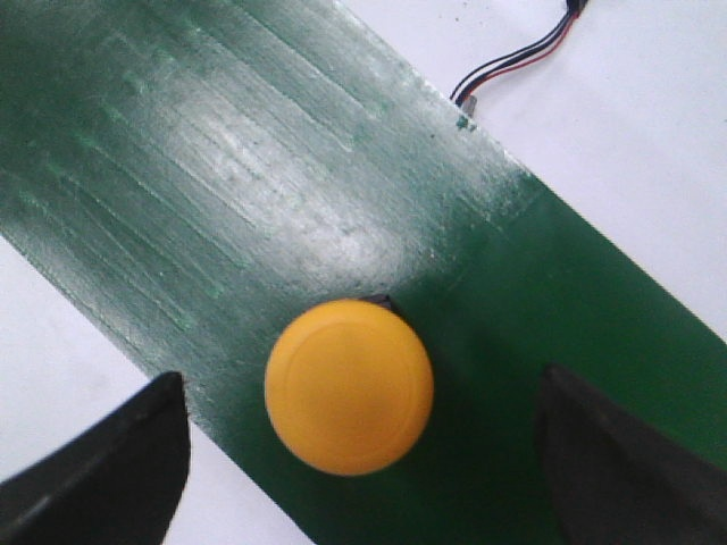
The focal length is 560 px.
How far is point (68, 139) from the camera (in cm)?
20.4
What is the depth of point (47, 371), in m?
0.268
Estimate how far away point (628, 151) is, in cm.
26.7
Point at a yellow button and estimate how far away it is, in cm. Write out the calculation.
Location: (349, 385)
Edges: (348, 300), (348, 475)
Span in pixels = 475 - 300 = 175 px
Real span ≈ 3.7 cm
Depth = focal length · real span / span in pixels = 560 · 3.7 / 175 = 11.8 cm
